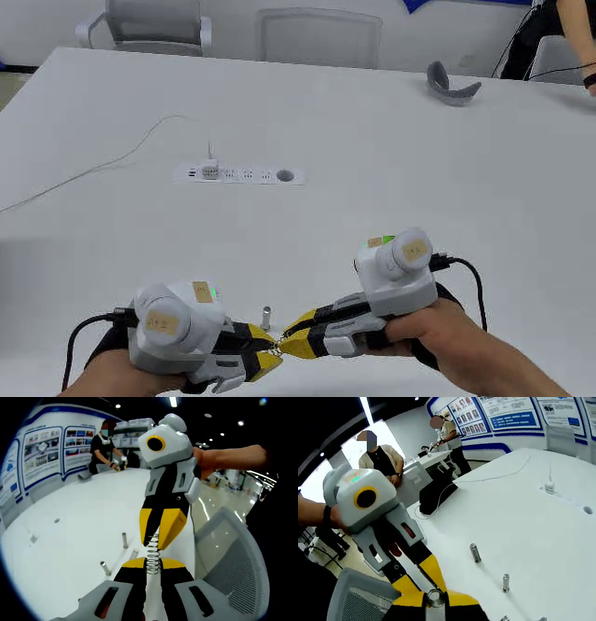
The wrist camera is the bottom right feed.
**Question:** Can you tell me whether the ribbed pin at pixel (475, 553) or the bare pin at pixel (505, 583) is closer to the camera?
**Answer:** the bare pin

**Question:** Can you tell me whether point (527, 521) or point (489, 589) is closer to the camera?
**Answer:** point (489, 589)

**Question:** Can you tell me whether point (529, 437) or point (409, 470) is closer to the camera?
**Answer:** point (409, 470)

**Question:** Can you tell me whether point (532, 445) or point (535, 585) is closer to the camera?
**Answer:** point (535, 585)

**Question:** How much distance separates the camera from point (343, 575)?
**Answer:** about 211 millimetres

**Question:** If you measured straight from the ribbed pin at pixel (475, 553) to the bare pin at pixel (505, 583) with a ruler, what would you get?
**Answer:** about 100 millimetres

